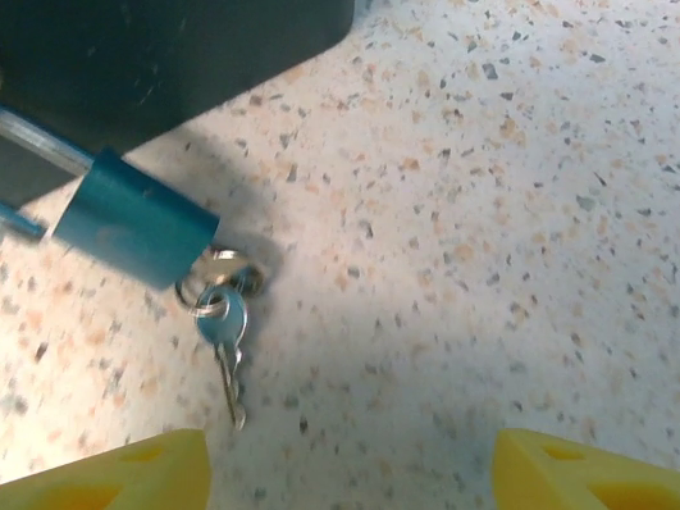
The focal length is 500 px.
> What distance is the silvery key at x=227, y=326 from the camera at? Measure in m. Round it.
From where the picture was taken, the silvery key at x=227, y=326 is about 0.11 meters away.
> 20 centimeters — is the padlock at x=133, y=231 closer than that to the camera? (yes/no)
yes
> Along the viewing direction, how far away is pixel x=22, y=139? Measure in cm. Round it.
The camera is separated from pixel x=22, y=139 by 8 centimeters.
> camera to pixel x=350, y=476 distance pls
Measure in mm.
Pixel x=350, y=476 lies at roughly 105 millimeters from the camera.
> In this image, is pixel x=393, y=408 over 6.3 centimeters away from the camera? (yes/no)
yes
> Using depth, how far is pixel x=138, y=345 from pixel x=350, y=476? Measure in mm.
As the crow flies, pixel x=138, y=345 to pixel x=350, y=476 is 54 millimeters.
